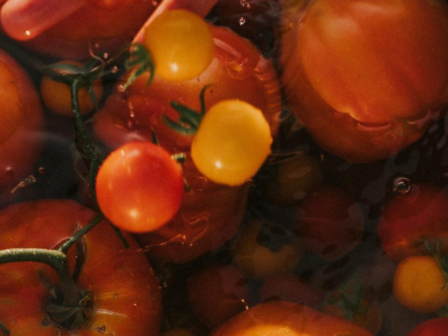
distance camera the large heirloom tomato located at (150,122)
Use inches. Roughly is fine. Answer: Approximately 24 in
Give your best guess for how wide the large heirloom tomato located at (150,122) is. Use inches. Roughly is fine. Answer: Approximately 3 in
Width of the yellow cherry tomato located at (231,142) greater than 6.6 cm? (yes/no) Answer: No
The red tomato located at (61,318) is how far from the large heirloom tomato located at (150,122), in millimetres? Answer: Approximately 87 mm
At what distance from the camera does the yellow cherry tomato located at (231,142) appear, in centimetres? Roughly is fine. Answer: Approximately 57 cm
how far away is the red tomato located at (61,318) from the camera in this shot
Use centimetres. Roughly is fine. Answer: Approximately 57 cm
